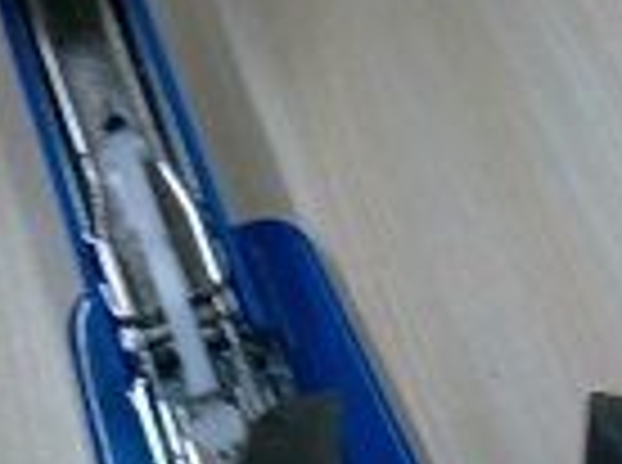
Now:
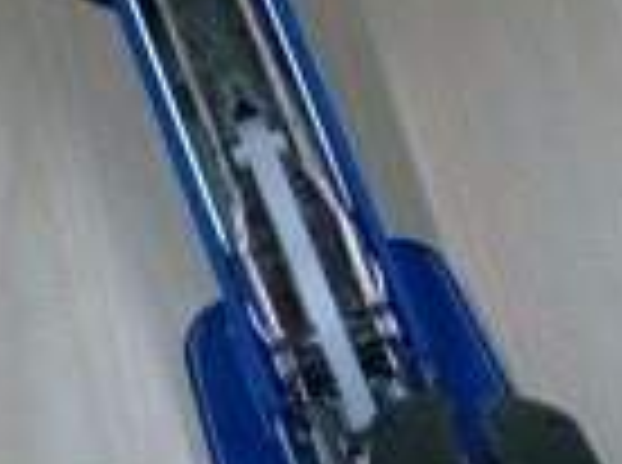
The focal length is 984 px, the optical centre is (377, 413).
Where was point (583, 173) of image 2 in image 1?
[443, 149]
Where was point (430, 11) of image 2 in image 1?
[297, 3]
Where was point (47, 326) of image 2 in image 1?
out of view
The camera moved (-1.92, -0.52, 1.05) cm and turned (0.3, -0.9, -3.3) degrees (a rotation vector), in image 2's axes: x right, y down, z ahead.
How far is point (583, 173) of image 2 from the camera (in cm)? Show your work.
Match in image 1: (443, 149)
Lens distortion: small
Corrected for the turn = (443, 149) rotated by (-0.3, 0.9, 3.3) degrees = (473, 159)
Disparity in x = 473 - 583 = -110 px
Pixels from centre = 473 - 377 = 96 px
Depth = (focal length · move right - pixels from centre · move ahead) / disparity = (984 · (-1.92) - 96 · 1.05) / (-110) = (-1889.28 - 100.8) / (-110) = -1990.08 / (-110) = 18.1 cm
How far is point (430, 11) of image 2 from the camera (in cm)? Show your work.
Match in image 1: (297, 3)
Lens distortion: small
Corrected for the turn = (297, 3) rotated by (-0.3, 0.9, 3.3) degrees = (336, 6)
Disparity in x = 336 - 430 = -94 px
Pixels from centre = 336 - 377 = -41 px
Depth = (focal length · move right - pixels from centre · move ahead) / disparity = (984 · (-1.92) - (-41) · 1.05) / (-94) = (-1889.28 - (-43.05)) / (-94) = -1846.23 / (-94) = 19.6 cm
